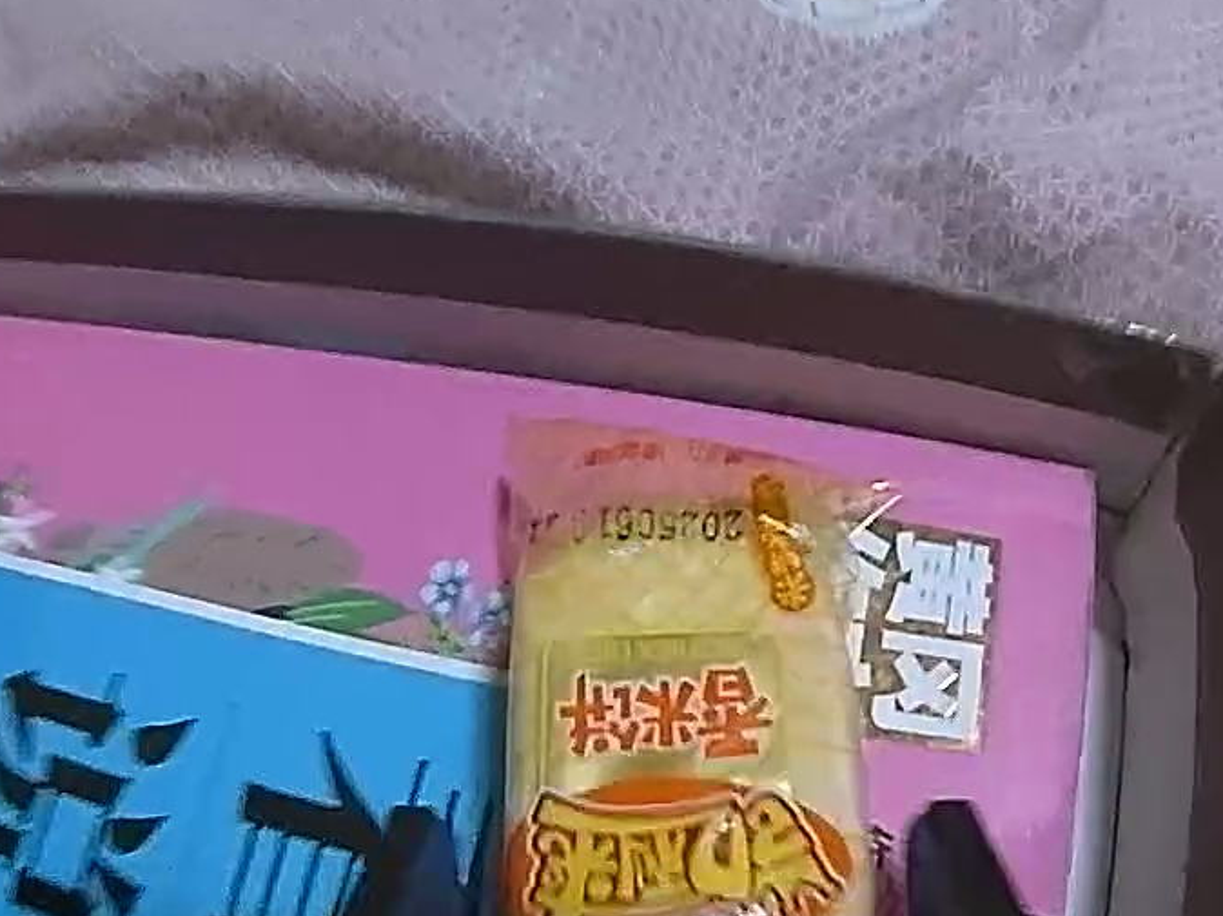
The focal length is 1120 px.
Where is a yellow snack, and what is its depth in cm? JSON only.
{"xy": [684, 909], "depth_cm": 11.3}
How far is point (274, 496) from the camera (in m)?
0.166
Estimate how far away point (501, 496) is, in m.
0.165
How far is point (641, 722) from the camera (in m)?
0.122
